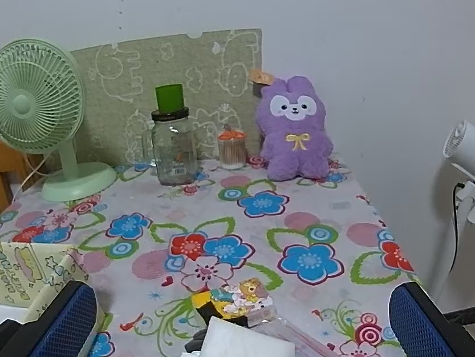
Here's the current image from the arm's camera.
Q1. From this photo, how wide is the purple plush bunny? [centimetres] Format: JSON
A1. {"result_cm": 12.1}

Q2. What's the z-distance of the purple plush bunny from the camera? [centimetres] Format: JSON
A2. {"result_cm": 66.2}

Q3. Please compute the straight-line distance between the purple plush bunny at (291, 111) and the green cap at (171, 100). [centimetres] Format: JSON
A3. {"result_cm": 22.8}

